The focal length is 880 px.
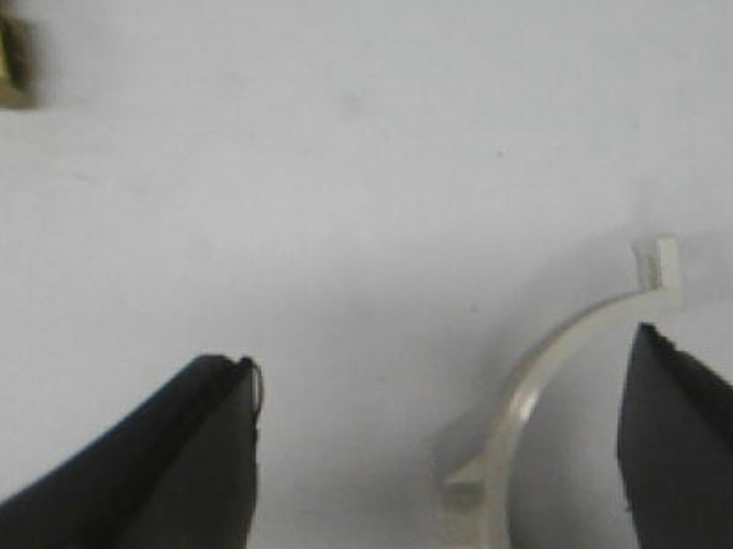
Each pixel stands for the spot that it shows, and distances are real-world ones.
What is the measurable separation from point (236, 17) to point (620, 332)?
0.146 m

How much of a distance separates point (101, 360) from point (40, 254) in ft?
0.112

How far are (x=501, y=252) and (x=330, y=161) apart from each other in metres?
0.057

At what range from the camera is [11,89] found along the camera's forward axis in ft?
0.802

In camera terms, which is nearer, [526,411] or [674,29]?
[526,411]

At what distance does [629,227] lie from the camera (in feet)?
0.845

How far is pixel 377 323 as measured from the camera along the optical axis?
25.5 centimetres

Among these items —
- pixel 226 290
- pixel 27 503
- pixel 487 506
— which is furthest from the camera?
pixel 226 290

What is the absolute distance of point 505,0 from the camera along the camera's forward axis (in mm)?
262

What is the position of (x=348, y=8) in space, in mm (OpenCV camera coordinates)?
(-6, -80, 261)

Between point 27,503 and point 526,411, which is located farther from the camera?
point 526,411

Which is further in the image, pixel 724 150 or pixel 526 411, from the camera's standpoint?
pixel 724 150

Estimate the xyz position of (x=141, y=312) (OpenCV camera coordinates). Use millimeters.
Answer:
(-62, 10, 254)

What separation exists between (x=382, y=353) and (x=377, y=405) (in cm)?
1.5

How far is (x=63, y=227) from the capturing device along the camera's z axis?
0.255 metres

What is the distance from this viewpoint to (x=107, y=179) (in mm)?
256

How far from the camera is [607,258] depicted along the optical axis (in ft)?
0.842

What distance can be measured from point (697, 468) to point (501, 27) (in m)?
0.191

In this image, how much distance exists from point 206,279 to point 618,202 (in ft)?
0.402

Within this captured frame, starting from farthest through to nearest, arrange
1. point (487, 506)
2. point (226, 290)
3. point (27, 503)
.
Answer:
point (226, 290) > point (487, 506) > point (27, 503)

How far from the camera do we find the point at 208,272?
255 mm

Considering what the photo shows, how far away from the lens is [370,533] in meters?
0.250

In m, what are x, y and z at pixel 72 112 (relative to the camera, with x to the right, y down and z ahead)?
(-0.083, -0.046, 0.257)
